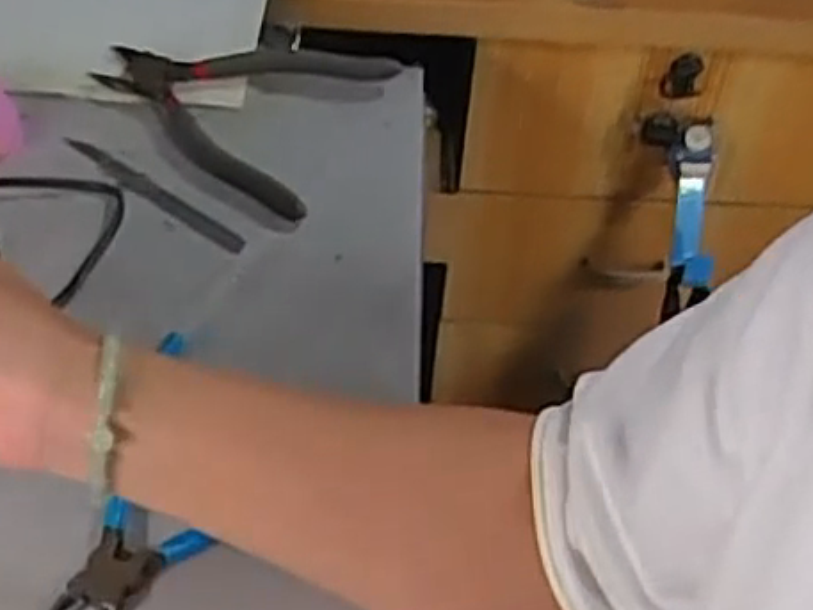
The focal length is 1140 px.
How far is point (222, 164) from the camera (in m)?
0.664
